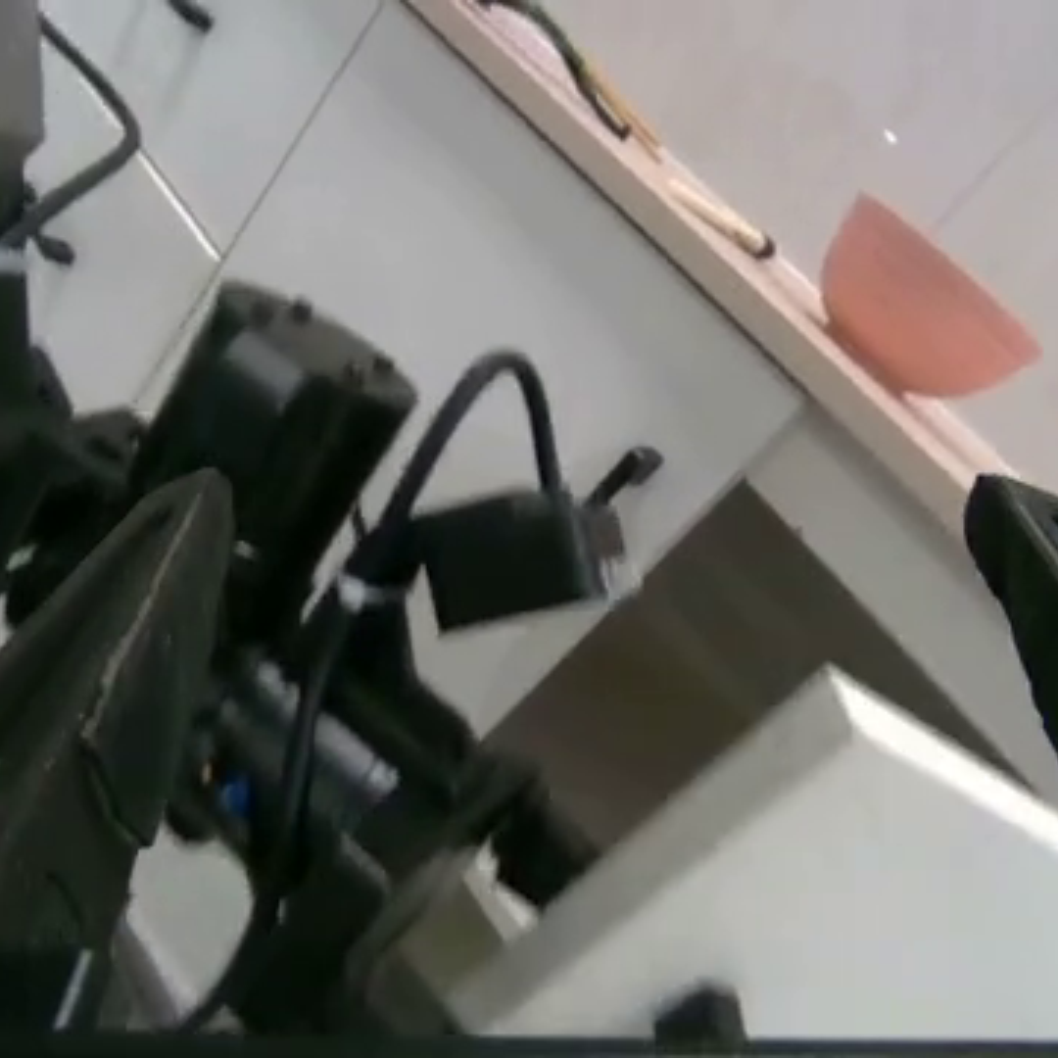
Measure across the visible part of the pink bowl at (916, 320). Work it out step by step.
Real size ~ 12.2 cm
Edges: (830, 245), (989, 384)
Size in the image = sqrt((989 - 830)**2 + (384 - 245)**2) = 211 px
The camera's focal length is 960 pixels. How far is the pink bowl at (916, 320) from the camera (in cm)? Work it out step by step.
Depth = focal length * real size / size in the image = 960 * 12.2 / 211 = 55.5 cm
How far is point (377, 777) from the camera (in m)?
0.238
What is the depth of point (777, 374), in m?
0.476
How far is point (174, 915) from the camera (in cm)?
73.5
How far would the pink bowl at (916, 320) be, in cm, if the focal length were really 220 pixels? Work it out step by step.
Depth = focal length * real size / size in the image = 220 * 12.2 / 211 = 12.7 cm
